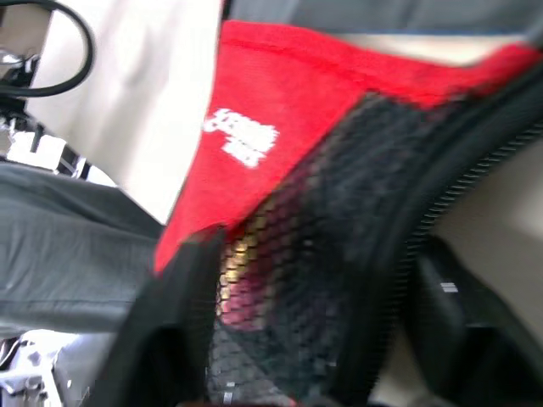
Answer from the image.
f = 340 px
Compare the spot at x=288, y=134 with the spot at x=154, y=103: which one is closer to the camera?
the spot at x=288, y=134

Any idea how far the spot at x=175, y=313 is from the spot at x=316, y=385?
44 mm

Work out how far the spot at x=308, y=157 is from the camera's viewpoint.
95 mm

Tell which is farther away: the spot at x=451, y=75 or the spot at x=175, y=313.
the spot at x=451, y=75

